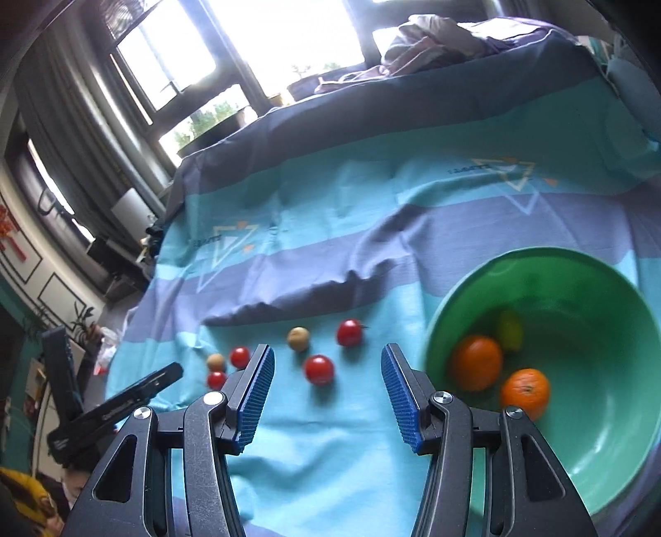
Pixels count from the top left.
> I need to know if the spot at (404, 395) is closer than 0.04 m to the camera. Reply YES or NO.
NO.
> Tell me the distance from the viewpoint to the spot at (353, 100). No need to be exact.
~46 cm.
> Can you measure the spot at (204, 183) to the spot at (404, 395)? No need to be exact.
~69 cm.
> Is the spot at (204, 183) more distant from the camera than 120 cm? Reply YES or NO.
NO.
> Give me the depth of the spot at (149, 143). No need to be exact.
~100 cm.
